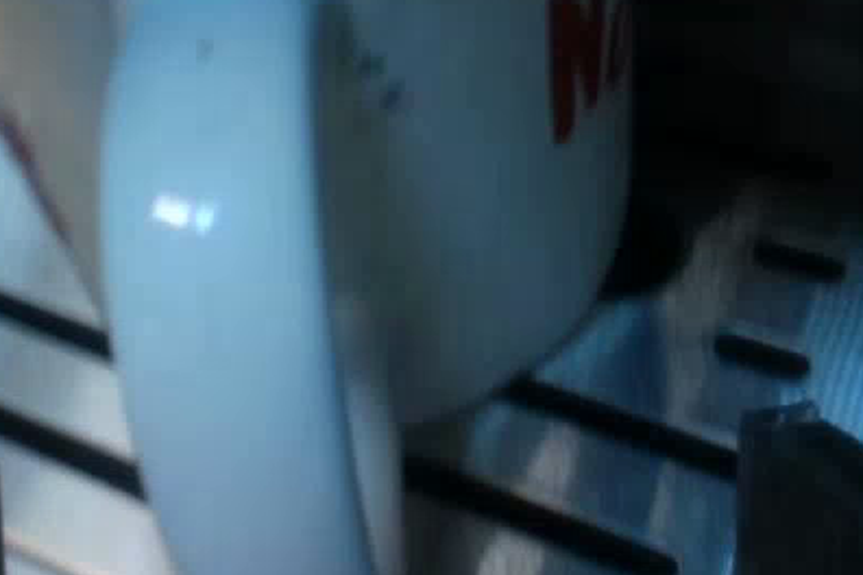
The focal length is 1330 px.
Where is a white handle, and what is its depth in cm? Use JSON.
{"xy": [260, 451], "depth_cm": 9.4}
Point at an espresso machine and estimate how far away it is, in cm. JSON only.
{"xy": [827, 255], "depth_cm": 17.7}
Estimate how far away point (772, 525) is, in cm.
10.4
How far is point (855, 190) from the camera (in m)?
0.182
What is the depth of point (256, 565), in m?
0.099
